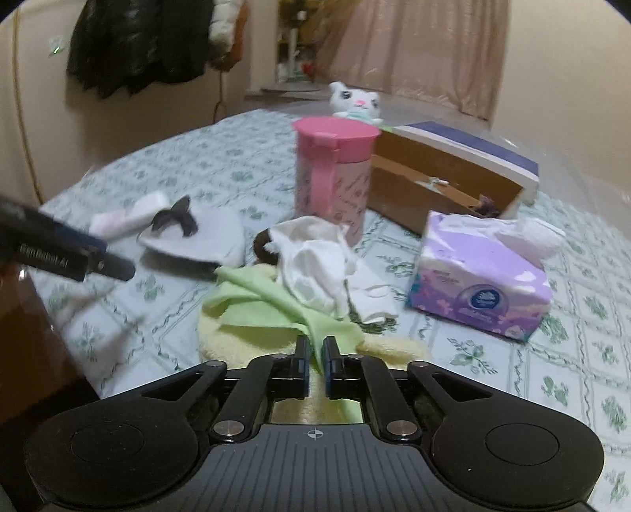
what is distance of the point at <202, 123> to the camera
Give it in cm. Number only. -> 152.8
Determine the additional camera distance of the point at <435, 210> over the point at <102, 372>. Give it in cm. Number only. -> 13.5
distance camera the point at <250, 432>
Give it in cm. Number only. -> 5.6
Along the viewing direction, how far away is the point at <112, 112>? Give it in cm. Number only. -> 99.7
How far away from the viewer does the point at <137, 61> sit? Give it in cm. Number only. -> 66.2
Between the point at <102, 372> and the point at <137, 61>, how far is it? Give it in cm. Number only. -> 101.6
